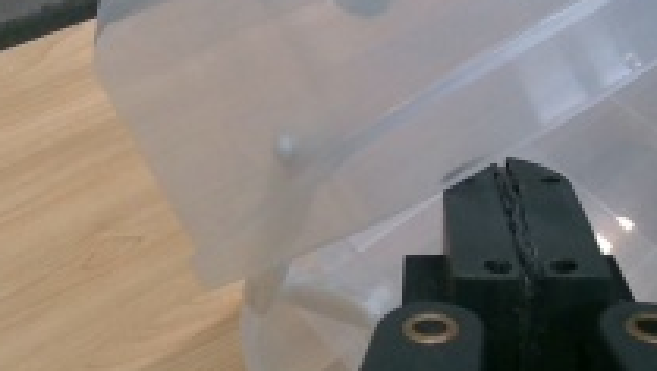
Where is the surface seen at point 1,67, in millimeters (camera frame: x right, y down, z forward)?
(-208, -76, 474)

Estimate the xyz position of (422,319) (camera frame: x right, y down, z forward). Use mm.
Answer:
(11, 15, 75)

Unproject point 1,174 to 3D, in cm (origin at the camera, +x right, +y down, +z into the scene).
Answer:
(-18.2, -0.6, 41.7)

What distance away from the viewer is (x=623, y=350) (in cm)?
6.5

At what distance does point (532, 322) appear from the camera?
79mm

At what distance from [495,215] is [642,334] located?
0.102 feet

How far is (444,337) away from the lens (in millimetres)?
71

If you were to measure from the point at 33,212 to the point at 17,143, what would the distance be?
55 millimetres

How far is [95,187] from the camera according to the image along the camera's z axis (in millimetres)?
411

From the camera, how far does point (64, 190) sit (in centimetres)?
41.0

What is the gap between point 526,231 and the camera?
0.294 feet

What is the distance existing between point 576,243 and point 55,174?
0.382 metres

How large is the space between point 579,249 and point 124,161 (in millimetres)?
374

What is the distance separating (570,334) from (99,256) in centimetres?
33.7

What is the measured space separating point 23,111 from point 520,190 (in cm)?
40.7

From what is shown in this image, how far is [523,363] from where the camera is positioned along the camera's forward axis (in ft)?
0.263

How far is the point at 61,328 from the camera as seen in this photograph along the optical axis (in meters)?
0.354

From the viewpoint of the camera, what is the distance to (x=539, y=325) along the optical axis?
7.9cm
